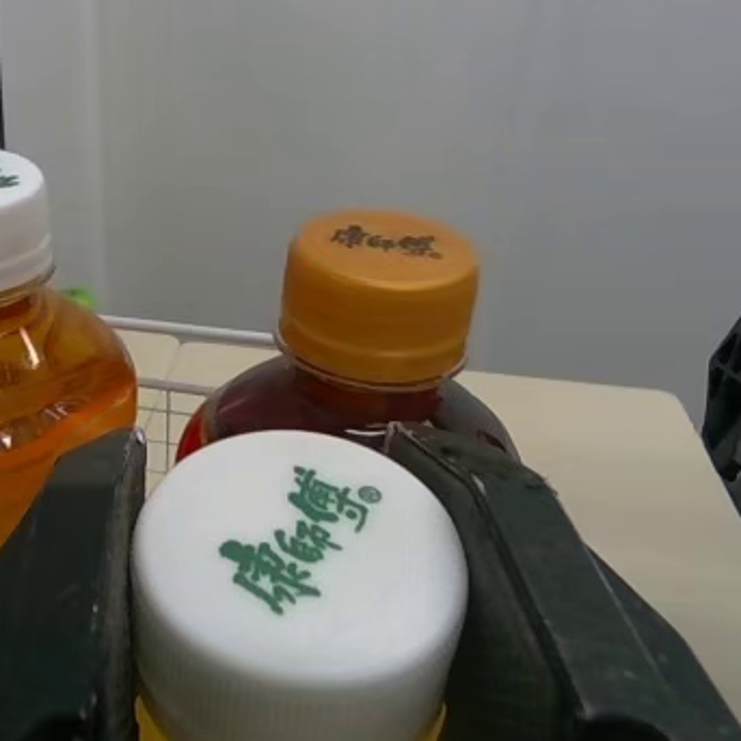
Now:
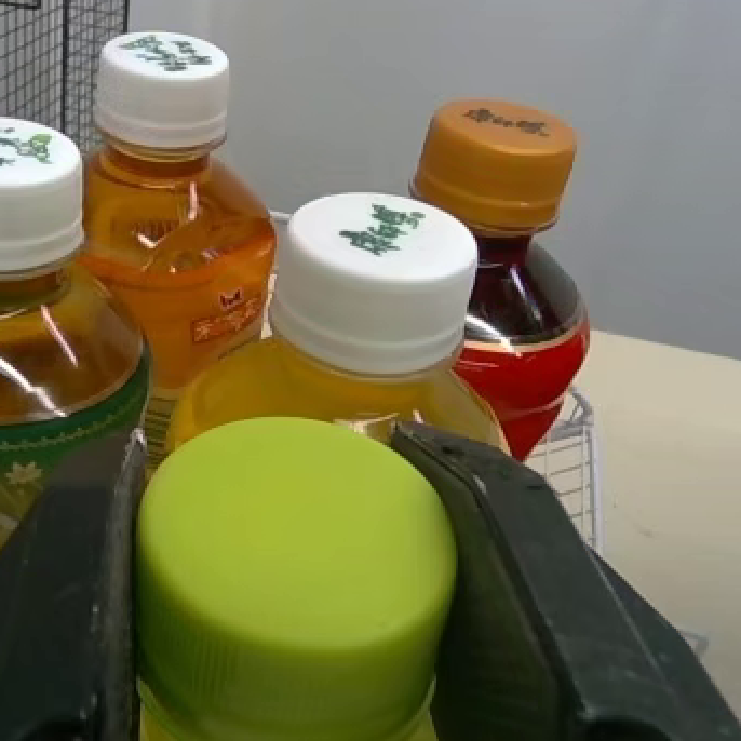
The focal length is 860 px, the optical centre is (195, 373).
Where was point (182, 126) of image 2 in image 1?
out of view
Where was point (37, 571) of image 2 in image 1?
on the gripper
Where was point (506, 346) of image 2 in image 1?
hidden
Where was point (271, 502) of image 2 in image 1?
moved
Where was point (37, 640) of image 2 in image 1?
on the gripper
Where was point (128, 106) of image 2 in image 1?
out of view
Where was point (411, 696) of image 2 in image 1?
on the gripper
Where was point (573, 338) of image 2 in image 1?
hidden
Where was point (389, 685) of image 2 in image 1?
on the gripper
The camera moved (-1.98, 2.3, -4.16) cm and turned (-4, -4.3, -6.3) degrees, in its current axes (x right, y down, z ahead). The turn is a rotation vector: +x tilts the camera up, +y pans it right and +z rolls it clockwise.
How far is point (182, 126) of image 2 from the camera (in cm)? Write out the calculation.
In image 1: out of view, so can't triangulate
Depth ~ 19.1 cm
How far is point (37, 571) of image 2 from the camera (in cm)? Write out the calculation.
In image 1: it moves with the camera, so can't triangulate
Depth ~ 6.6 cm
